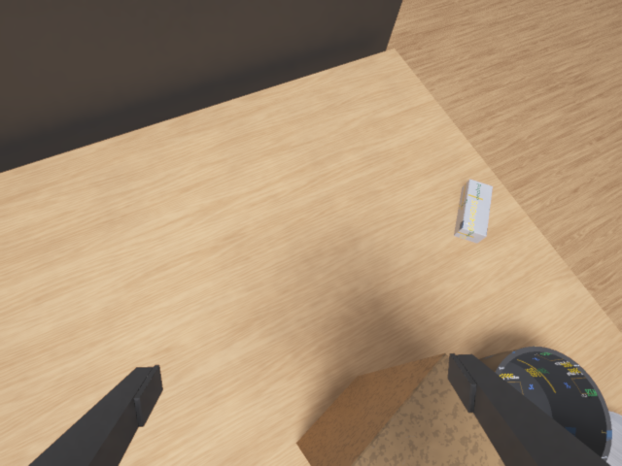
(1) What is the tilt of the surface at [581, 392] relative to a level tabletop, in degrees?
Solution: 90
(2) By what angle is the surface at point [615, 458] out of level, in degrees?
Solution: 0
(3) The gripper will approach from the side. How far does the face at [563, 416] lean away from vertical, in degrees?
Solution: 2
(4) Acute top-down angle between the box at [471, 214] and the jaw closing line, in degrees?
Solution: 70
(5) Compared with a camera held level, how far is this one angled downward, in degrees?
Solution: 65
